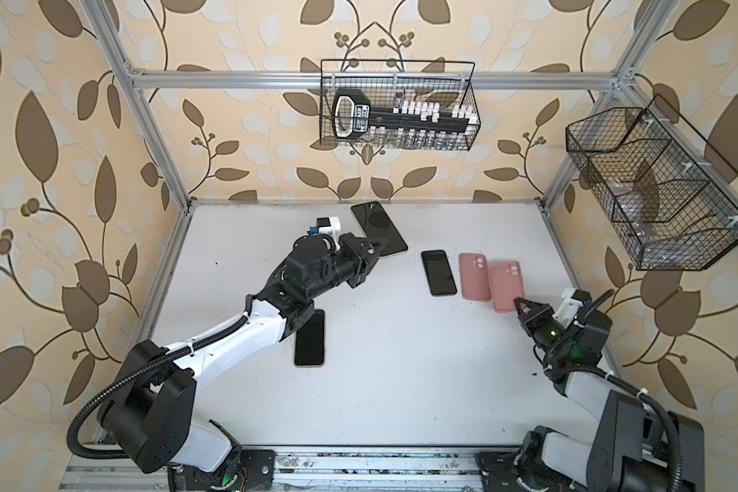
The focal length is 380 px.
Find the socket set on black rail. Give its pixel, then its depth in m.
(353, 114), 0.845 m
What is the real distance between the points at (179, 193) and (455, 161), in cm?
86.5
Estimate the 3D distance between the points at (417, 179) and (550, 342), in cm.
61.1
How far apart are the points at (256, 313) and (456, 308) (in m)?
0.60
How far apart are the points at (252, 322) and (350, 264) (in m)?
0.21
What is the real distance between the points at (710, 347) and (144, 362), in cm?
95.8
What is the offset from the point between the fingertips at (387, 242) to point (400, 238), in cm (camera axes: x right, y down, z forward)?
2.9, -0.7, 1.4
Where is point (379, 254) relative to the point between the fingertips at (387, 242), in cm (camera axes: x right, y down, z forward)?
-1.9, 2.2, -3.7
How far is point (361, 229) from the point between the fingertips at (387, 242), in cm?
5.9
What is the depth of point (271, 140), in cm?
109.1
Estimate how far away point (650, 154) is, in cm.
80.4
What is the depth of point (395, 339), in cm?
93.5
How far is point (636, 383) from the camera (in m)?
0.90
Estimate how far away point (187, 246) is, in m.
1.13
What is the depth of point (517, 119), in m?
1.03
